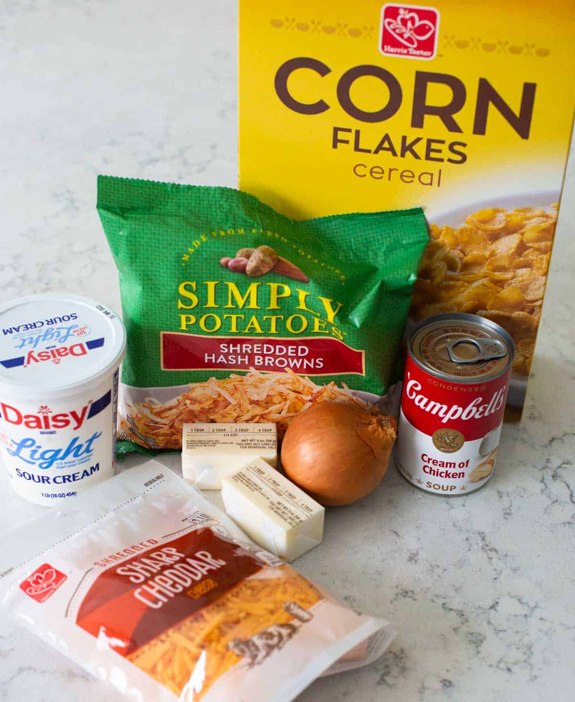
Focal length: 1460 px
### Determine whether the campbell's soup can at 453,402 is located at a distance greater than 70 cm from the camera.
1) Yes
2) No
1

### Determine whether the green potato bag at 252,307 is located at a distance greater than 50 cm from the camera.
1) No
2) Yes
2

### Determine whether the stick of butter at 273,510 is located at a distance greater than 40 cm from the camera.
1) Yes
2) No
1

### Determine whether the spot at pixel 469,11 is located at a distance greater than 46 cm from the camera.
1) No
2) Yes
2

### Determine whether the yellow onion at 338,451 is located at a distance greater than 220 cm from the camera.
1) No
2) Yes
1

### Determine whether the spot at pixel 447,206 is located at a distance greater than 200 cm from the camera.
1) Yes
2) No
2

